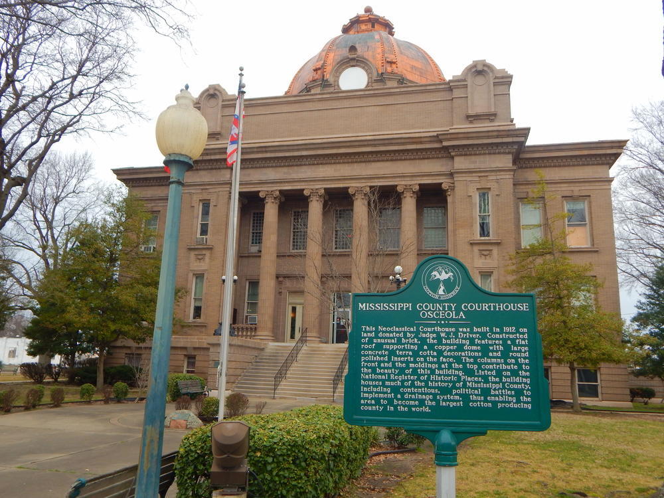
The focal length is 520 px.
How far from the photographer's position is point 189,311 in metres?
31.3

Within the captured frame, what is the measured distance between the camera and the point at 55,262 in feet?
88.6

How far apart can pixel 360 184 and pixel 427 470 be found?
22346mm

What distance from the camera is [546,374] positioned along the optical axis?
89.4 ft

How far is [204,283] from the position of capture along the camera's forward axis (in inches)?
1243

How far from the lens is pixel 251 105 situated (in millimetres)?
33906

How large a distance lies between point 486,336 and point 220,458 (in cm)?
302

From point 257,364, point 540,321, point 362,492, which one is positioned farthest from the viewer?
point 257,364

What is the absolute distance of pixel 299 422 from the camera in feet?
23.0

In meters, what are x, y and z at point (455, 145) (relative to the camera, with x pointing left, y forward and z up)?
(-6.87, 29.09, 5.73)

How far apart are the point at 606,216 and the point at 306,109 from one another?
733 inches

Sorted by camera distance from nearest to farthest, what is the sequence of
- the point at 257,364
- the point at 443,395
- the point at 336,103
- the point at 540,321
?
the point at 443,395 < the point at 540,321 < the point at 257,364 < the point at 336,103

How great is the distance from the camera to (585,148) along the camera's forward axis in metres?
29.3

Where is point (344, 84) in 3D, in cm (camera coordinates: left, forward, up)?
(-87, 3700, 1160)

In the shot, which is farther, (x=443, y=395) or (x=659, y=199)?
(x=659, y=199)

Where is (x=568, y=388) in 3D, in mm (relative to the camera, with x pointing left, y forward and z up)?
(-12174, 26969, -7154)

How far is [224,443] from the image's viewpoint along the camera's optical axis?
211 inches

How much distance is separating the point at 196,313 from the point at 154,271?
5.24 meters

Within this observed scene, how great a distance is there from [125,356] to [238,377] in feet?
36.2

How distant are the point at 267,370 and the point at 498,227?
14260 mm

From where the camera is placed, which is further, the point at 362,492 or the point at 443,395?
the point at 362,492

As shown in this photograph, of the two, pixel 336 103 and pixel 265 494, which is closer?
pixel 265 494

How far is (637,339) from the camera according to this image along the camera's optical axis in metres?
22.2
